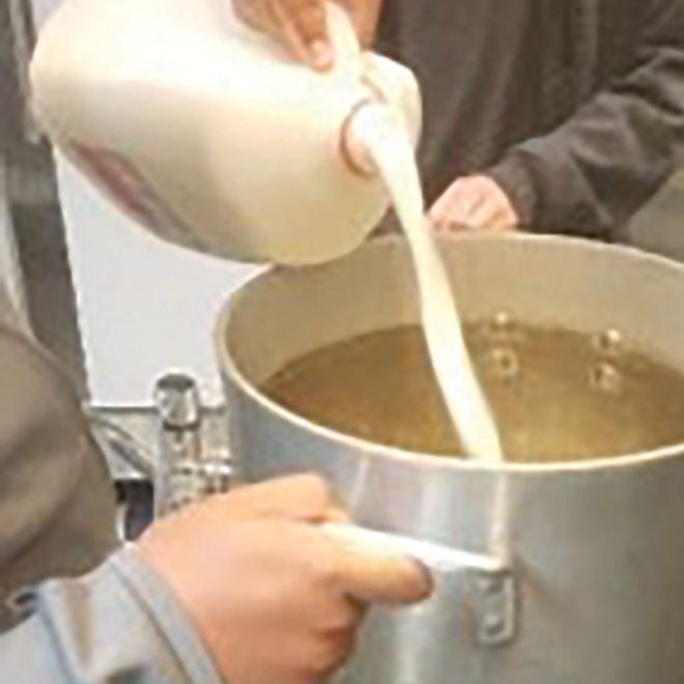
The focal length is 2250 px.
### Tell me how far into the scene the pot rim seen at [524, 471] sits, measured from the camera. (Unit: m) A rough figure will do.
About 1.16 m.

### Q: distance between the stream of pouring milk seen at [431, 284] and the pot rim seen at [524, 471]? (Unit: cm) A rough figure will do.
About 25 cm.

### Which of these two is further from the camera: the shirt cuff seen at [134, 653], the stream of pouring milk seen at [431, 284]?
The stream of pouring milk.

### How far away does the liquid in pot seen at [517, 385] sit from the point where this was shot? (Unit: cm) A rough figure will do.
About 147 cm.

